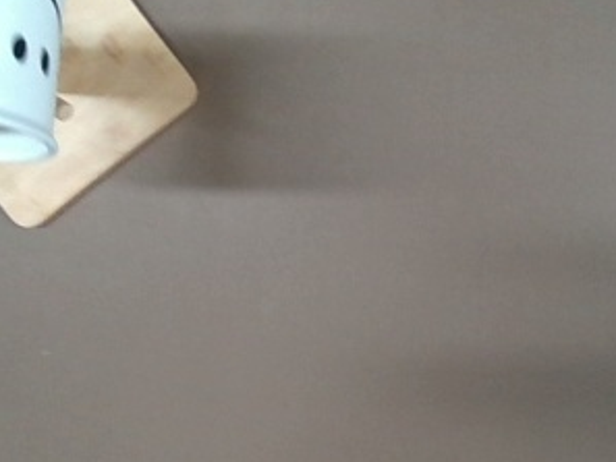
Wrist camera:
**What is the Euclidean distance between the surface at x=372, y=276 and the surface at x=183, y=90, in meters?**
0.184 meters

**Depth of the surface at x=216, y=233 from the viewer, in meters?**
0.575 meters

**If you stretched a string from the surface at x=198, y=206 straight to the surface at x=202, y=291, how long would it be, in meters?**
0.061 meters

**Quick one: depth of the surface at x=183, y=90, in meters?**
0.563 meters

